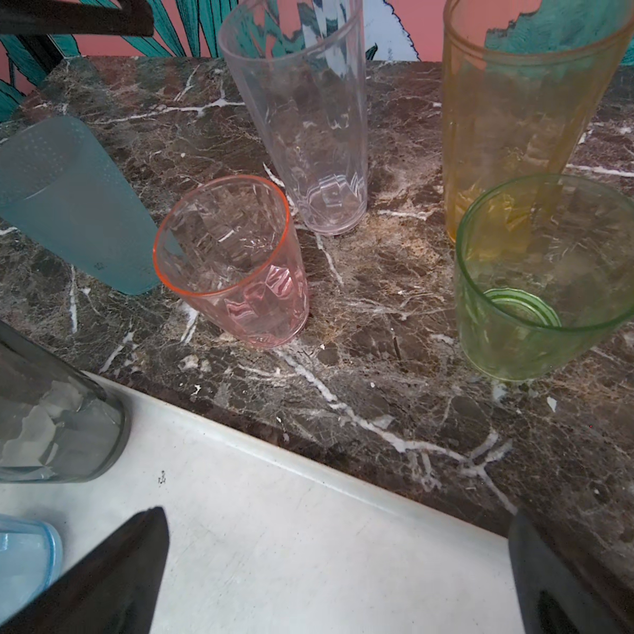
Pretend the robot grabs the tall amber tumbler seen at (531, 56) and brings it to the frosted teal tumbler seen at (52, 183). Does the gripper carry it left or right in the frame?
left

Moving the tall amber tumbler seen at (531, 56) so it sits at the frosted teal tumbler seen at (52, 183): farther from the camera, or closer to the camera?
farther

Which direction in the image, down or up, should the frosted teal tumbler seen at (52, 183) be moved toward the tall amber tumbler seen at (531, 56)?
up

